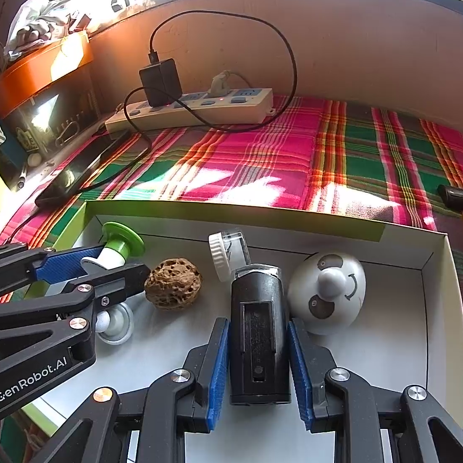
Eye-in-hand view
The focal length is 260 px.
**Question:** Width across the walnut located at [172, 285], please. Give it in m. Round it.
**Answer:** 0.03

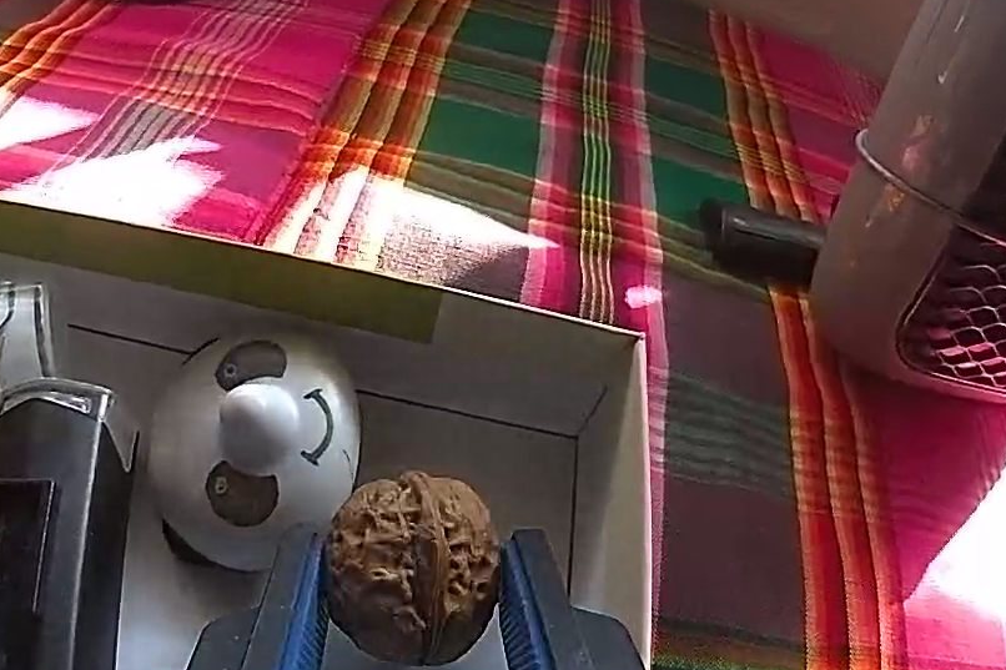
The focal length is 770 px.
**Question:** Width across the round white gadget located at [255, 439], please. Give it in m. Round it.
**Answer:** 0.04

